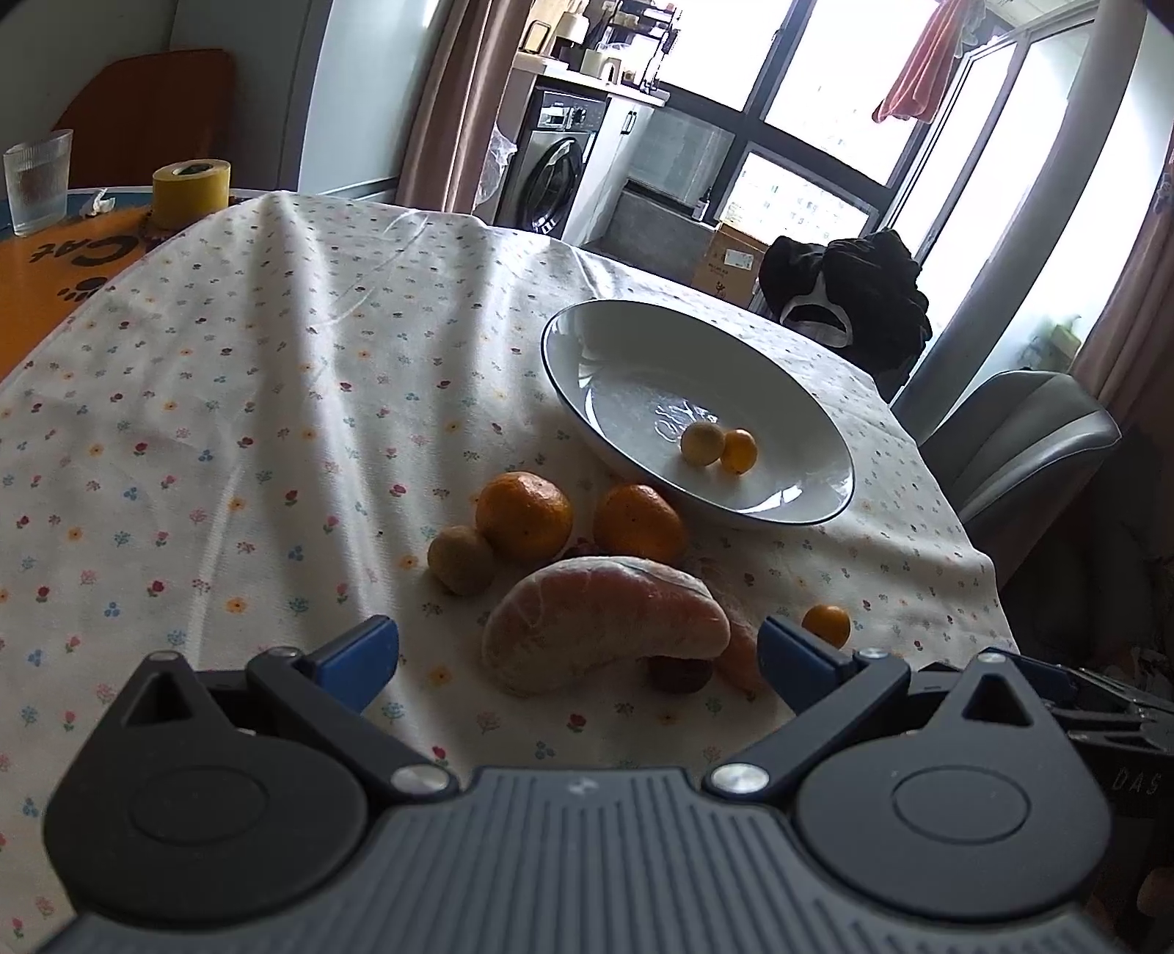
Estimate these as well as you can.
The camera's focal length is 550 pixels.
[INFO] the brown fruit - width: 2.8 cm
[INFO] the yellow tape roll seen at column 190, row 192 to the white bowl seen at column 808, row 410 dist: 55.1 cm
